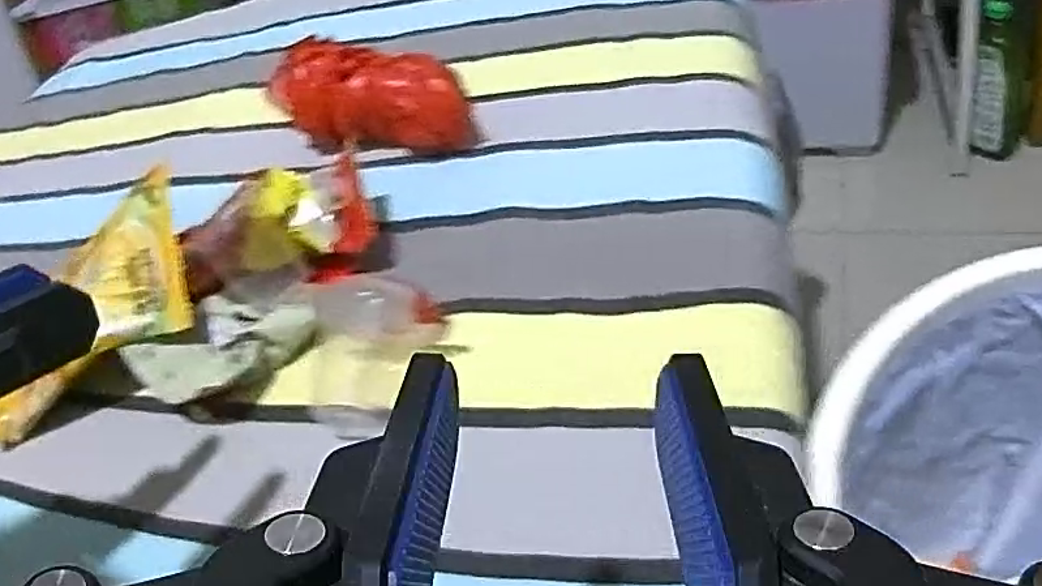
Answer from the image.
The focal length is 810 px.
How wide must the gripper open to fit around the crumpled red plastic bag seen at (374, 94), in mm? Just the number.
50
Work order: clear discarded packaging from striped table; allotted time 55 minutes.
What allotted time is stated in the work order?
The allotted time stated in the work order is 55 minutes.
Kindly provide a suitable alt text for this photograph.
Open gripper jaws above a striped cloth scattered with crumpled packaging, beside a lined round container.
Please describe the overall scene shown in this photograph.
A black gripper with blue ridged pads is positioned over a surface covered with a striped cloth in grey, yellow and light blue. Crumpled wrappers and bags lie on the left part of the cloth. A round white-rimmed container with a bluish lining stands on the right, and a green bottle is visible in the background.
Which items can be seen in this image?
The image shows a striped cloth, a crumpled red plastic bag, assorted wrappers, a yellow packet, a lined white-rimmed container, a green bottle and gripper jaws.
